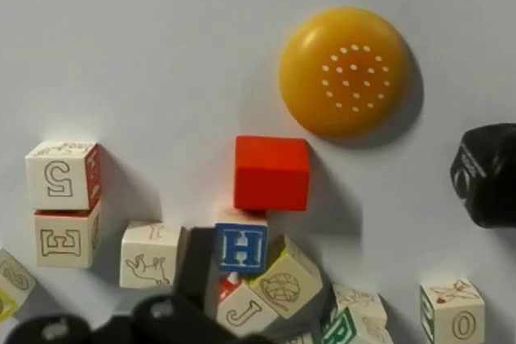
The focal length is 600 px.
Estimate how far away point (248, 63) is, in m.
0.324
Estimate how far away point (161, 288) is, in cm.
33.3
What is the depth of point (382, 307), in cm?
35.5
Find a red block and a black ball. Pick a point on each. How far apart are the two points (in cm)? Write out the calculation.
Red block: at (273, 173), depth: about 31.2 cm
Black ball: at (509, 173), depth: about 30.1 cm
Offset in the image plane: about 11.9 cm
Depth offset = 31.2 - 30.1 = 1.1 cm
Distance = sqrt(offset in the image plane^2 + depth offset^2) = sqrt(11.9^2 + 1.1^2) = 12.0 cm
